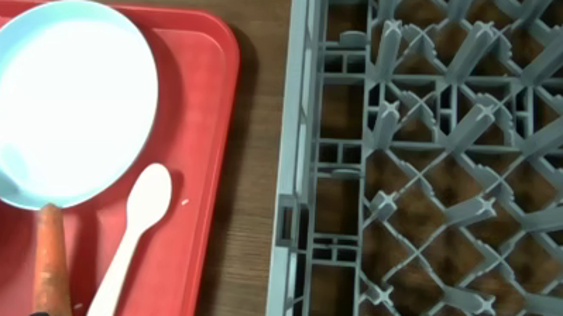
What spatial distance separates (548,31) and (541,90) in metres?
0.046

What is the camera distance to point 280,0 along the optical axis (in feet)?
1.295

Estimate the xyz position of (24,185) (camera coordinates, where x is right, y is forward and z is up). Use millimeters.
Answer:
(-219, 382, -24)

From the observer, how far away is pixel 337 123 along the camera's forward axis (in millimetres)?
360

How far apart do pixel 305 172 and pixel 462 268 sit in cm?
13.8

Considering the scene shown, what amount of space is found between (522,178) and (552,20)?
125 millimetres

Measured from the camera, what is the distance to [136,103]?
15.09 inches

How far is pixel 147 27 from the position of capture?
0.400 metres

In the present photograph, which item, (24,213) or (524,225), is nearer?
(524,225)

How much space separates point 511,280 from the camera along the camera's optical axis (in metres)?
0.311

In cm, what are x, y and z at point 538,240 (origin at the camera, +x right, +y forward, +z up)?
(17.8, 32.0, -5.8)

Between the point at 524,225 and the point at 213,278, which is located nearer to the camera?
the point at 524,225

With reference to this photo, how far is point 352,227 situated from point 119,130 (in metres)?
0.207

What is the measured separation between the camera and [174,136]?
37.5 centimetres

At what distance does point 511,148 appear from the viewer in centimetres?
32.8

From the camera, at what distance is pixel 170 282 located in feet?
1.146

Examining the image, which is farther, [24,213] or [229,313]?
[24,213]
